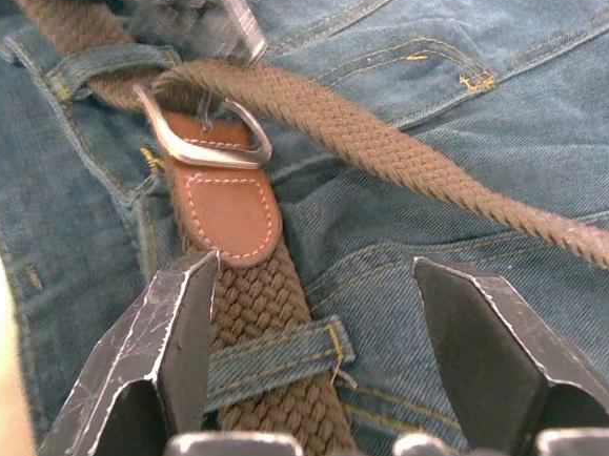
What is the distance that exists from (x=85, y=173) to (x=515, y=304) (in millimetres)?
140

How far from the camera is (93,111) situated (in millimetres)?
157

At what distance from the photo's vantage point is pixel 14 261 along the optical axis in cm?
12.7

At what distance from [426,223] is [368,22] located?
0.12m

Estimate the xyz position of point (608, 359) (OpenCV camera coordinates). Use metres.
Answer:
(0.101, 0.044, 0.141)

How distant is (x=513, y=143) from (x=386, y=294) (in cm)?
9.5

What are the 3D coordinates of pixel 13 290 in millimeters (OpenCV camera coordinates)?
(-89, 19, 123)

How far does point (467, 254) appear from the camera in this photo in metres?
0.16

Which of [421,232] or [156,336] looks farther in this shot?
[421,232]

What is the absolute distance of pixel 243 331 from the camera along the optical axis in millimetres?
120

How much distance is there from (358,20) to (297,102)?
0.325 ft

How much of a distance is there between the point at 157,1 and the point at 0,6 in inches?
3.40

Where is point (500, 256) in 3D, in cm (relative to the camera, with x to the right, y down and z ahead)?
(7.3, 1.1, 15.7)

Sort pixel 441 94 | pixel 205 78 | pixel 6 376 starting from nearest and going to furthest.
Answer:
1. pixel 6 376
2. pixel 205 78
3. pixel 441 94

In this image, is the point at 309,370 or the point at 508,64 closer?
the point at 309,370

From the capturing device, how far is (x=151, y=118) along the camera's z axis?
0.14 meters

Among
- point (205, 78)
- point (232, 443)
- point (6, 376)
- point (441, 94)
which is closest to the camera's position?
point (232, 443)

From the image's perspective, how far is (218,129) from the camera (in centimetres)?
14.8

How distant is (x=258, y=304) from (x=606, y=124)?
0.17m

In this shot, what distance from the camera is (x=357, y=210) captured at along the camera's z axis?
6.09 inches

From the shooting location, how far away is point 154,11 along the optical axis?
0.15 meters

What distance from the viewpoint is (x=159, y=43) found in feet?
0.54

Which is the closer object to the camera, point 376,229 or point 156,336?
point 156,336
